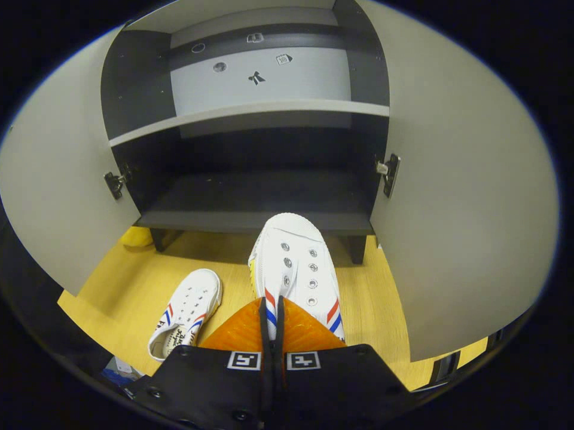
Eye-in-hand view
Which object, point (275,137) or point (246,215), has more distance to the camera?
point (275,137)
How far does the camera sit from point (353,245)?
35.3 centimetres
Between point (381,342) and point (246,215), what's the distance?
33.6 centimetres
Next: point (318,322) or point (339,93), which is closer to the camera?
point (318,322)
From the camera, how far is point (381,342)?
21.2 centimetres
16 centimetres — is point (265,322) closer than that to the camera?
yes
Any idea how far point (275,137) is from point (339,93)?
22.1 centimetres
